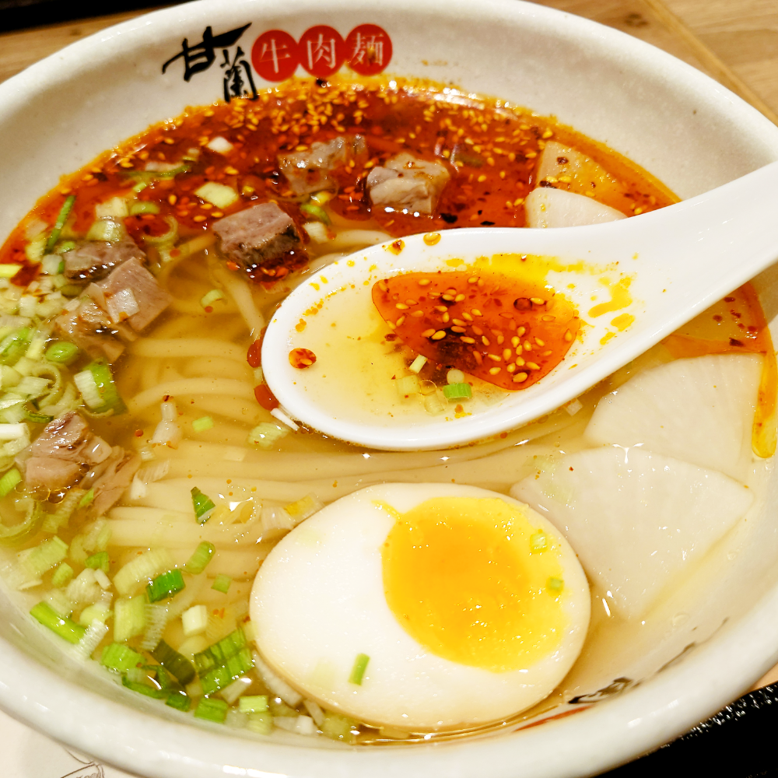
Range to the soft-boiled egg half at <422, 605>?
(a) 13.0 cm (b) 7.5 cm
a
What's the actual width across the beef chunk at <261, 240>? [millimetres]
16 mm.
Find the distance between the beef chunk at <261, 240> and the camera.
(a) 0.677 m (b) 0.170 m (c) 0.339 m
b
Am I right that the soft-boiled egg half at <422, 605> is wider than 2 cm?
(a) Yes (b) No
a
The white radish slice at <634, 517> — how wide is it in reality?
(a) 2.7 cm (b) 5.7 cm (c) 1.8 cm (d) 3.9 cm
d
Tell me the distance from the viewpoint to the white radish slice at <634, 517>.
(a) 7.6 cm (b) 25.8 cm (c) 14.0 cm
c
